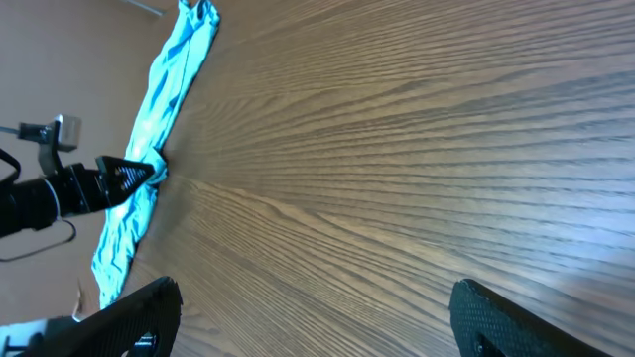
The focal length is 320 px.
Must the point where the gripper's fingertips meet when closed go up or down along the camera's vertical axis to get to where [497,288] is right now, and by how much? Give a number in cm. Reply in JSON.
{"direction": "down", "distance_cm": 3.0}

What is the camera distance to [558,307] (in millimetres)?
167

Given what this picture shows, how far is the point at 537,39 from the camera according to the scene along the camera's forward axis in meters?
0.198

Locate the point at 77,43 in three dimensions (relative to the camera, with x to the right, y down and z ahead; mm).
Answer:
(-558, -316, 751)

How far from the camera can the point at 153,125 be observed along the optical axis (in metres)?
0.649

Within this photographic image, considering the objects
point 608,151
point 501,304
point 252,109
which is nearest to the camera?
point 501,304

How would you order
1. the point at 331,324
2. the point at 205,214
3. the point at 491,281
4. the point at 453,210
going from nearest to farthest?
1. the point at 491,281
2. the point at 453,210
3. the point at 331,324
4. the point at 205,214

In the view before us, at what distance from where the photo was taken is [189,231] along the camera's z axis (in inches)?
18.49

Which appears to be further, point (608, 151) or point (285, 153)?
point (285, 153)

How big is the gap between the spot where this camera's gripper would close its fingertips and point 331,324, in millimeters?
190

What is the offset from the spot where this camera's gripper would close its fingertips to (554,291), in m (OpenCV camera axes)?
(0.127, 0.026, 0.074)

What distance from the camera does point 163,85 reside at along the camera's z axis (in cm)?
67.1

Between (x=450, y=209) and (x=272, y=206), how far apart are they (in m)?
0.190

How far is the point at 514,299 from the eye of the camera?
0.592 feet

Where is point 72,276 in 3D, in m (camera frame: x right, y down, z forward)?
(-0.619, 0.254, 0.817)

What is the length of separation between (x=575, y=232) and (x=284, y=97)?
292mm

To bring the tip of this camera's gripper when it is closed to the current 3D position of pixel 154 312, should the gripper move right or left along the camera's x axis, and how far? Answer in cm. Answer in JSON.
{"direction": "left", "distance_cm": 4.0}

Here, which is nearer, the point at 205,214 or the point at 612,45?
the point at 612,45

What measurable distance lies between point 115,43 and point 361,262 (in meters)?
0.867

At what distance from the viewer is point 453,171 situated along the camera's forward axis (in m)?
0.218

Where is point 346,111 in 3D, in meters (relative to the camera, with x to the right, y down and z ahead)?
(0.030, -0.061, 0.299)

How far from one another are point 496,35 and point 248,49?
332 mm

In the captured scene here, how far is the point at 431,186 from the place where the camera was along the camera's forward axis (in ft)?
0.747

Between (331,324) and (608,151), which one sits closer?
(608,151)

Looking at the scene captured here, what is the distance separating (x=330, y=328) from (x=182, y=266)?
287mm

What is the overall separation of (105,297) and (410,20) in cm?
74.6

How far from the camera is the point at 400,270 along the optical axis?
23.2cm
